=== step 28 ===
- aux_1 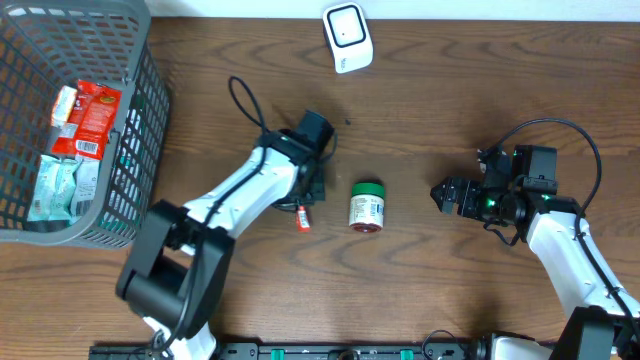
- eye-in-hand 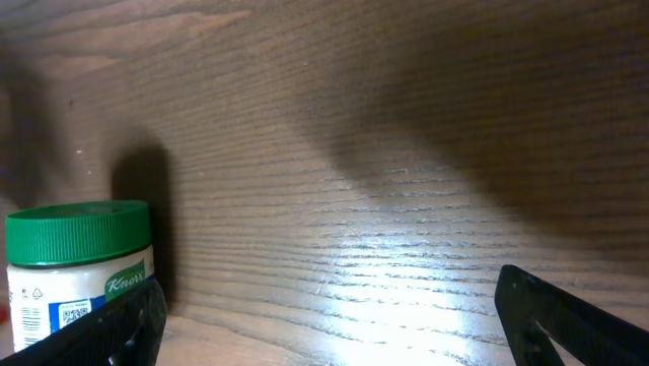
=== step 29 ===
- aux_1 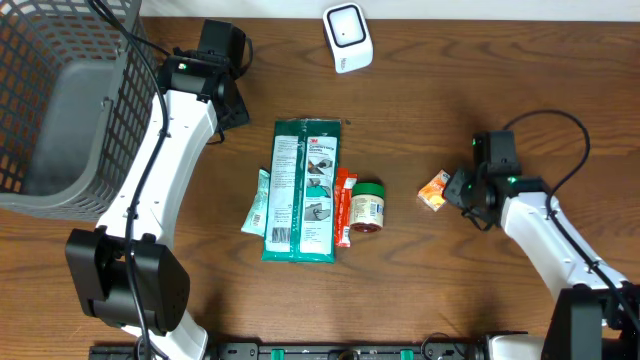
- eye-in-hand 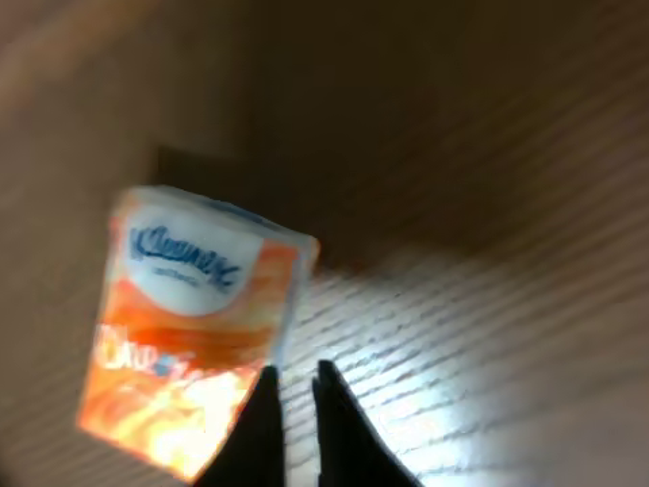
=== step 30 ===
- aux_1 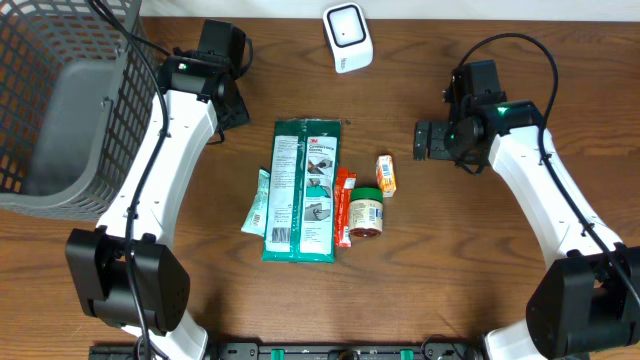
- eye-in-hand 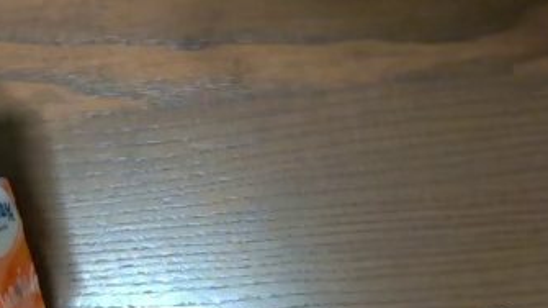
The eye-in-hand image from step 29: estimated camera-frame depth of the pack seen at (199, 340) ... 11.2 cm
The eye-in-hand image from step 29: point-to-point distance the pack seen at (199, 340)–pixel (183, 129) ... 6.3 cm
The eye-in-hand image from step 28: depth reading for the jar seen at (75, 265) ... 16.0 cm
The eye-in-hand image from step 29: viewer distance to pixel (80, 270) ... 14.1 cm
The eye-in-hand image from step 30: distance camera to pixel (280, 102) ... 20.9 cm
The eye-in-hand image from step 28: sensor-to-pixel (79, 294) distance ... 16.1 cm
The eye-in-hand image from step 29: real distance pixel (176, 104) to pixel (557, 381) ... 13.9 cm
